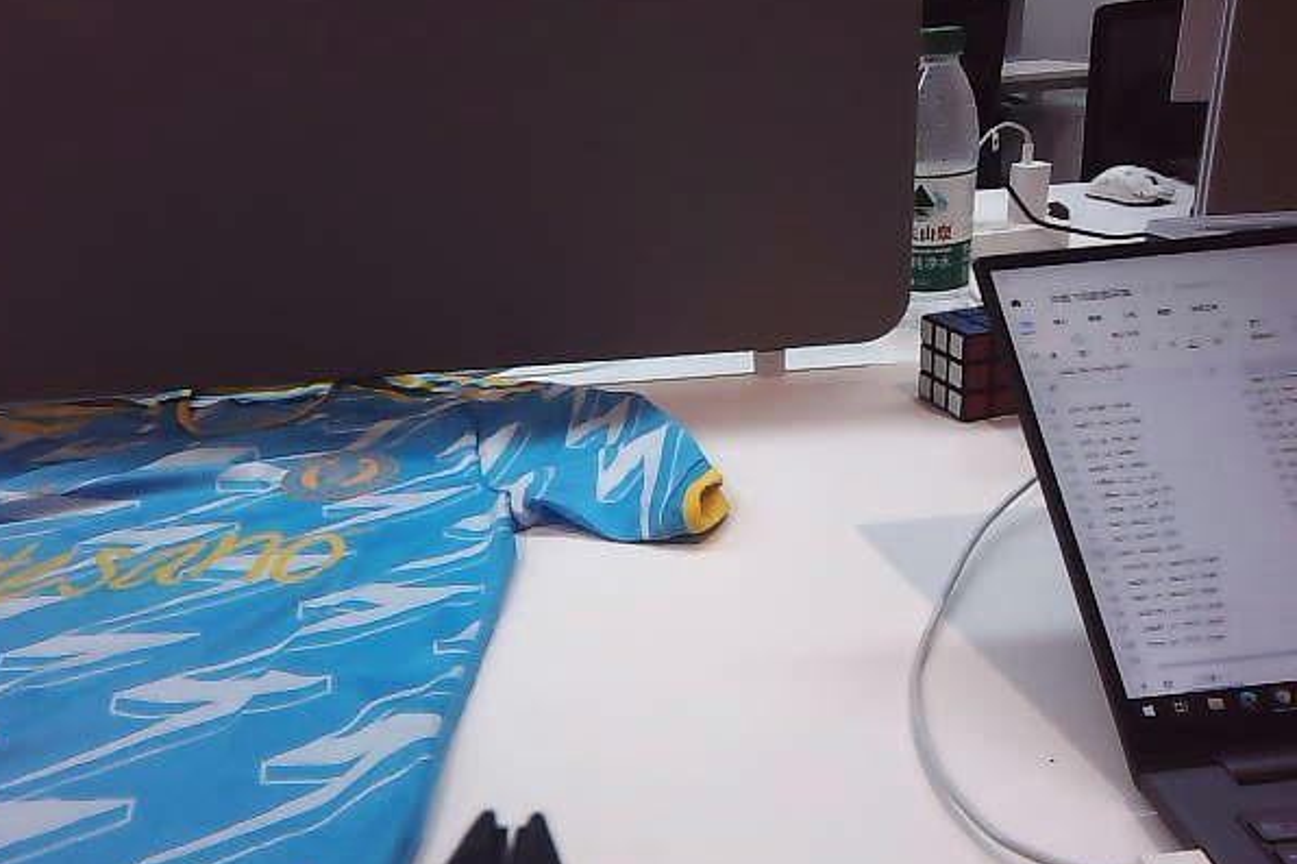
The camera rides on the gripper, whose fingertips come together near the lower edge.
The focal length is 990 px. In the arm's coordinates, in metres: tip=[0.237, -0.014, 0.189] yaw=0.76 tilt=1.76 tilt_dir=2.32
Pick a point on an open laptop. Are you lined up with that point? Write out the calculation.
Open laptop: pixel (1178, 495)
Where the gripper would land, going straight down: below the picture
Error right in the picture: about 0.203 m
Error up in the picture: about 0.264 m
Picture right, in the arm's axes = (cos(yaw), sin(yaw)) = (cos(0.76), sin(0.76)) = (0.725, 0.689)
Picture up, in the arm's axes = (-sin(yaw), cos(yaw)) = (-0.689, 0.725)
Move = error right * picture right + error up * picture up = 0.203 * (0.725, 0.689) + 0.264 * (-0.689, 0.725) = (-0.035, 0.331) m
Target = tip + move = (0.237, -0.014) + (-0.035, 0.331) = (0.202, 0.317) m
Distance to move = sqrt((-0.035)^2 + 0.331^2) = 0.333 m
Lined up (within 0.02 m)? 0.333 >= 0.02, so no
